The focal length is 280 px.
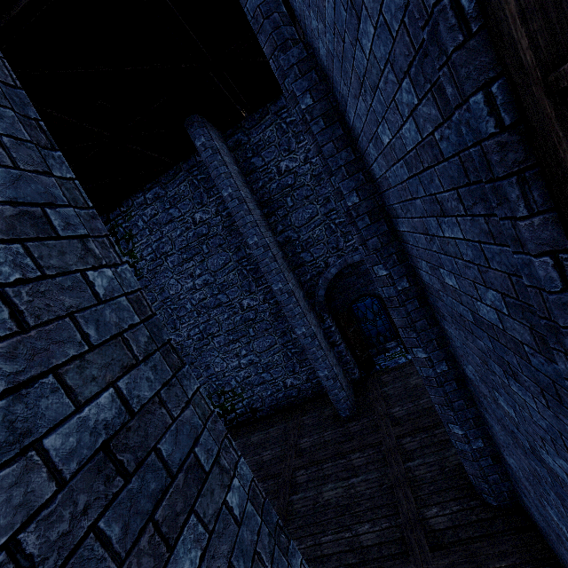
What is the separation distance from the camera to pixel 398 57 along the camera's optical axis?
1.70 metres

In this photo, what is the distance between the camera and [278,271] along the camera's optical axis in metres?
8.27

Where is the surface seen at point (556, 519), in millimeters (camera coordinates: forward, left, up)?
(3127, -3005, -2594)

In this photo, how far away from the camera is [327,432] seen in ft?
28.7

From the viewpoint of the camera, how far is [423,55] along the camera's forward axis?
145 cm

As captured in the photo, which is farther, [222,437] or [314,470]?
[314,470]

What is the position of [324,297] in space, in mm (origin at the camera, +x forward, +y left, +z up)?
(9906, -1409, -480)

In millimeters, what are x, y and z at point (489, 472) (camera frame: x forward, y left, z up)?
(4754, -3439, -3157)

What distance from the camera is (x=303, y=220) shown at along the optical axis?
9.53 meters

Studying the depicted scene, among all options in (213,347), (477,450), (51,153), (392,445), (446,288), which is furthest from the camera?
(213,347)

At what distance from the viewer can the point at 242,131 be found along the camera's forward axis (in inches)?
364

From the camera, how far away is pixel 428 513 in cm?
536

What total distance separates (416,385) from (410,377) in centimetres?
50

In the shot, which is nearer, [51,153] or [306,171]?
[51,153]

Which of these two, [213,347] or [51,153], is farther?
[213,347]

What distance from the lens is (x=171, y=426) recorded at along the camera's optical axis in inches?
60.5

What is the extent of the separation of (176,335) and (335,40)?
35.3ft

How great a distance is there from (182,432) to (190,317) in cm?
992

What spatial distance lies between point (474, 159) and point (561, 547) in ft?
16.6

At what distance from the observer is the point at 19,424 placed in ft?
3.18

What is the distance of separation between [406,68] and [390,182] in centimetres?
156

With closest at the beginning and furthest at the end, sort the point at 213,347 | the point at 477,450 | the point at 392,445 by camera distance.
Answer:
the point at 477,450
the point at 392,445
the point at 213,347

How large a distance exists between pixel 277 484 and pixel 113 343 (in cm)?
828
